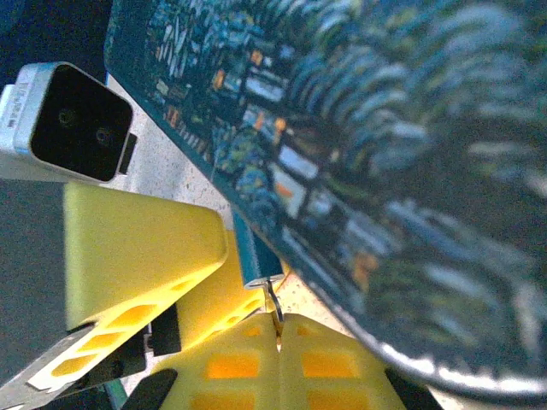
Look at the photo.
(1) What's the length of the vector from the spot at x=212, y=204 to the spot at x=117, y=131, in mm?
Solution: ~68 millimetres
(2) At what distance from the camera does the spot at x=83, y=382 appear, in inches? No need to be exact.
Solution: Estimated at 5 inches.
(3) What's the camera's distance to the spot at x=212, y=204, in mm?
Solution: 207 millimetres, roughly.
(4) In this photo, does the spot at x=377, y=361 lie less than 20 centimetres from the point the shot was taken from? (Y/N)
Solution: Y
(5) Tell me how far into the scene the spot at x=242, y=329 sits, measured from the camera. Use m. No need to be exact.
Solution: 0.08 metres.
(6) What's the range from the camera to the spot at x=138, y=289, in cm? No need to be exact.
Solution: It's about 8 centimetres away.
